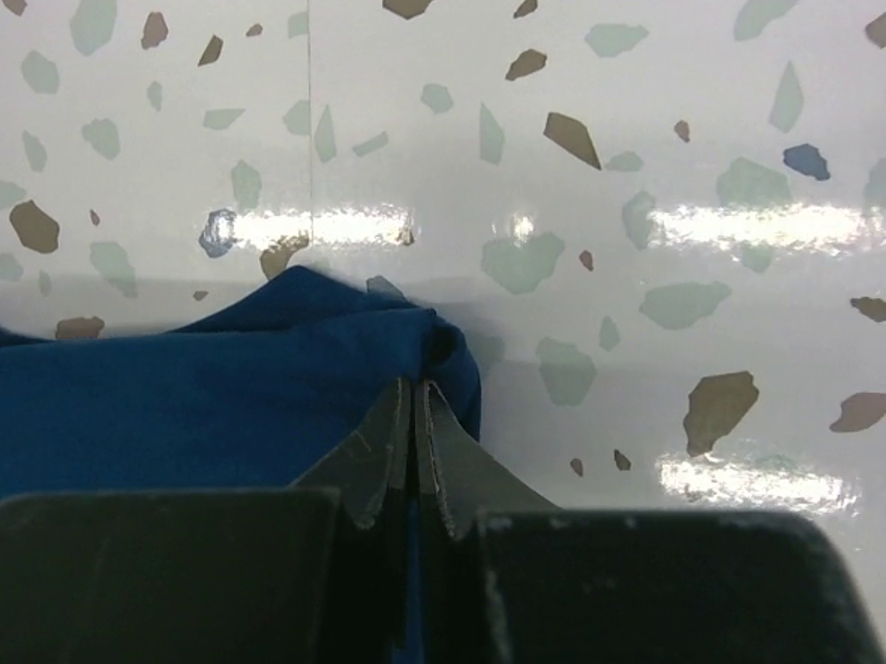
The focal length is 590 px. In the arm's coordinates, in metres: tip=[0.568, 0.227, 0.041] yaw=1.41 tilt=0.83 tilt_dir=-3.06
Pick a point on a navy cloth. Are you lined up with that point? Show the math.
Navy cloth: at (237, 397)
Where the gripper would land, going straight down: (432, 381)
Error right in the image ~ -0.053 m
Error up in the image ~ -0.005 m
Image right, in the arm's axes = (cos(yaw), sin(yaw)) = (cos(1.41), sin(1.41)) = (0.160, 0.987)
Image up, in the arm's axes = (-sin(yaw), cos(yaw)) = (-0.987, 0.160)
Move = error right * image right + error up * image up = -0.053 * (0.160, 0.987) + (-0.005) * (-0.987, 0.160) = (-0.004, -0.053) m
Target = tip + move = (0.568, 0.227) + (-0.004, -0.053) = (0.564, 0.174) m
Distance to move = sqrt((-0.004)**2 + (-0.053)**2) = 0.053 m
Lined up (within 0.02 m)? 0.053 >= 0.02, so no
